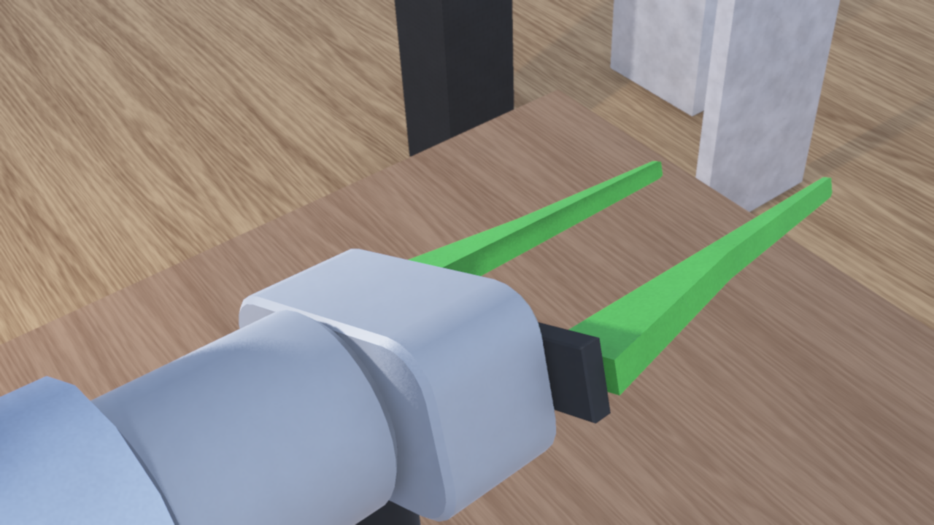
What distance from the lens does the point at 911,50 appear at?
2.363m

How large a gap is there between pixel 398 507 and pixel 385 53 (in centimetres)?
210.8

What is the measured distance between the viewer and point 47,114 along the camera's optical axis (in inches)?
91.23

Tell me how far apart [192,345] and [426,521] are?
19.5 cm

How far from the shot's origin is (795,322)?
0.638m

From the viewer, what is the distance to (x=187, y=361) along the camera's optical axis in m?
0.211

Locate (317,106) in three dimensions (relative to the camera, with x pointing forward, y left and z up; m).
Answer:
(2.295, 0.322, 0.336)

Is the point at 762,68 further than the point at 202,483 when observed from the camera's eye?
Yes

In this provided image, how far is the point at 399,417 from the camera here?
8.51 inches

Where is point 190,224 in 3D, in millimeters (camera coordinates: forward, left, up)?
(2010, 522, 71)

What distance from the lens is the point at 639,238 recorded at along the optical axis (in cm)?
70.2

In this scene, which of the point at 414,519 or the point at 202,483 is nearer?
the point at 202,483

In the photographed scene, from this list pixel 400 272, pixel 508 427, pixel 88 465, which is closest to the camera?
pixel 88 465

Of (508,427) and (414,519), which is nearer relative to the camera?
(508,427)

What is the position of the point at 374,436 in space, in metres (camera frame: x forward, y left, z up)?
(0.213, 0.018, -0.035)

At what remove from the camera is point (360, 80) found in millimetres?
2367

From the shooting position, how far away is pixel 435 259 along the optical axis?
0.298m

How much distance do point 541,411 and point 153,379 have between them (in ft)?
0.264

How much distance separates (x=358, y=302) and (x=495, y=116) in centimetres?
179.7

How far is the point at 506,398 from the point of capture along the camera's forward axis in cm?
22.0

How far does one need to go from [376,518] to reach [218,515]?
0.787 feet

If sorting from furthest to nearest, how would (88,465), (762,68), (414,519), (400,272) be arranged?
(762,68) > (414,519) > (400,272) > (88,465)

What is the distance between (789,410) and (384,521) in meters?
0.266
